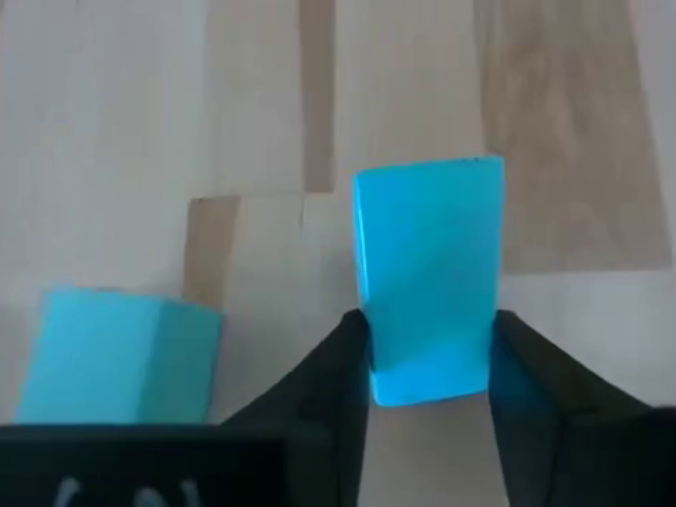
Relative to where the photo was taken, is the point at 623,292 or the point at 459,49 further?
the point at 459,49

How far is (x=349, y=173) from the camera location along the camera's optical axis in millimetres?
131

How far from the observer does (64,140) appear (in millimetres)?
153

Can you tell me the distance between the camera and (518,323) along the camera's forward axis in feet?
0.308

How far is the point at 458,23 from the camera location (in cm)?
13.7

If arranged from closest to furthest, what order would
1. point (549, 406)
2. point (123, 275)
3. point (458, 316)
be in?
point (549, 406), point (458, 316), point (123, 275)

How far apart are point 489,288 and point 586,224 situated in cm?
4.3

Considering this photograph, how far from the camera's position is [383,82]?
0.136 metres

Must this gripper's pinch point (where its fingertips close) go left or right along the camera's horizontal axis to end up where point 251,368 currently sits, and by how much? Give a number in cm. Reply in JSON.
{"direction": "left", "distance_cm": 4.2}

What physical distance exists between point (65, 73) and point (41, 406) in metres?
0.114

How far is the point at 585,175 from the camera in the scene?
4.64 inches

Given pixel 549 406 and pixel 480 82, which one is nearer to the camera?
pixel 549 406

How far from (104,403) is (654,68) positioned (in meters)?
0.162

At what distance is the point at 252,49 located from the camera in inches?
5.84

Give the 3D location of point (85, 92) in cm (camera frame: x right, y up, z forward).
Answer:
(-8.3, 5.3, 15.7)

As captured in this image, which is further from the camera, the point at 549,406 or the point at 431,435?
the point at 431,435

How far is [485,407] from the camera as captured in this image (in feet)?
0.283

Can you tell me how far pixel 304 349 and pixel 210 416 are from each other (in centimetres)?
3.0

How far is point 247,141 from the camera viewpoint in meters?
0.140

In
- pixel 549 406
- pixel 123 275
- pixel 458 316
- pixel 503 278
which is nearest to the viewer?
pixel 549 406

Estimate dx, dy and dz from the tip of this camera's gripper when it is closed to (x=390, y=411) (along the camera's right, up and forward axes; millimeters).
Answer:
(-6, -20, 5)

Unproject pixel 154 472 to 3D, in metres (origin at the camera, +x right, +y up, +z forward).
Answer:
(-0.014, -0.017, 0.036)

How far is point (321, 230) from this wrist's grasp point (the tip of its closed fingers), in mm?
41

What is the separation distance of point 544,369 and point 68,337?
3.78 inches

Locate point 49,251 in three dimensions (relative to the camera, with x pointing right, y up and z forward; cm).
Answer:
(-8.6, 0.1, 14.4)

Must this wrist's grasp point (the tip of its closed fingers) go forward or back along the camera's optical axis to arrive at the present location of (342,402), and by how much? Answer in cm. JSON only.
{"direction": "back", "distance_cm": 4.1}
